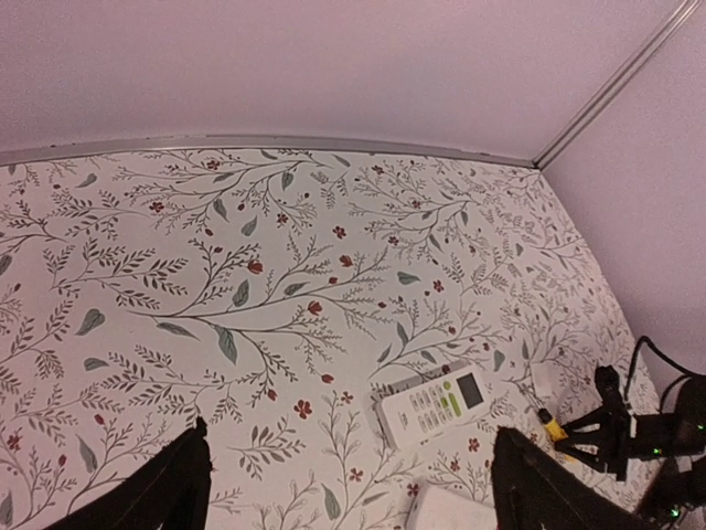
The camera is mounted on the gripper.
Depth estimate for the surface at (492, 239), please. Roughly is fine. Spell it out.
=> fifty-seven centimetres
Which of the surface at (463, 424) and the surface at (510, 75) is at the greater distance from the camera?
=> the surface at (510, 75)
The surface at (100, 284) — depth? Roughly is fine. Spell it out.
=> thirty centimetres
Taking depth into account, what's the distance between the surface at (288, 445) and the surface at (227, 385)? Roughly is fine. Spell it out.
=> seven centimetres
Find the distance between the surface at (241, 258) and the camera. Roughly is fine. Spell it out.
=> thirty-eight centimetres
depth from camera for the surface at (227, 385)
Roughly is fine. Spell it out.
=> thirty-one centimetres
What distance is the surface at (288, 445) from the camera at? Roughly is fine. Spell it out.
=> thirty centimetres
